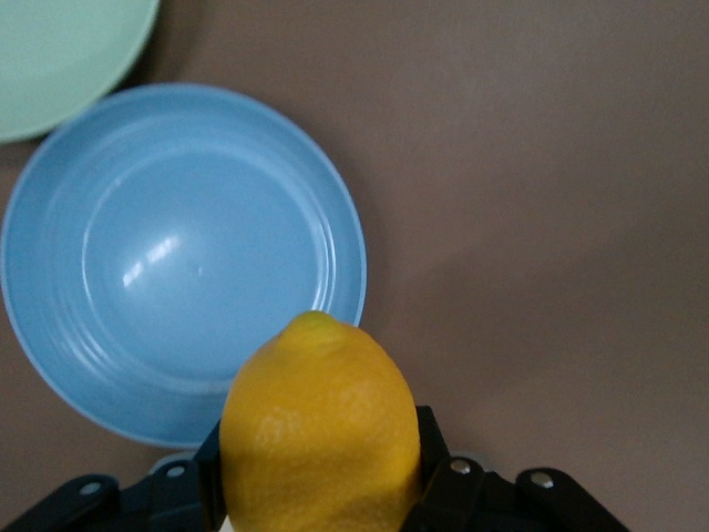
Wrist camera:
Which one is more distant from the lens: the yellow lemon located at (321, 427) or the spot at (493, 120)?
It would be the spot at (493, 120).
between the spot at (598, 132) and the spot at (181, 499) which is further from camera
It would be the spot at (598, 132).
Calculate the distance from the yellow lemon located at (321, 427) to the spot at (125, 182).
~19.7 centimeters
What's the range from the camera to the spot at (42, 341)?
I'd say 22.9 centimeters.
